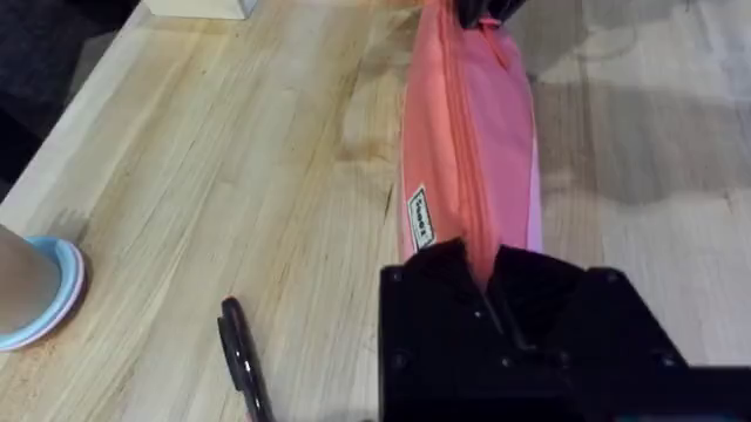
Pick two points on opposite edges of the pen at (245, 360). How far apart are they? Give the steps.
True size ≈ 1.7 cm
Endpoints: (228, 365), (257, 357)
Size in the image = sqrt((257 - 228)^2 + (365 - 357)^2) = 30 px
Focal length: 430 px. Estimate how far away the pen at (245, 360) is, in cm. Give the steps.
Depth = focal length * true size / size in the image = 430 * 1.7 / 30 = 24.4 cm
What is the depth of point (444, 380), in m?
0.099
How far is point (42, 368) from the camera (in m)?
0.270
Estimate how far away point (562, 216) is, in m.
0.273
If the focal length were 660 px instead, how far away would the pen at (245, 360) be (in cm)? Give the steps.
Depth = focal length * true size / size in the image = 660 * 1.7 / 30 = 37.4 cm
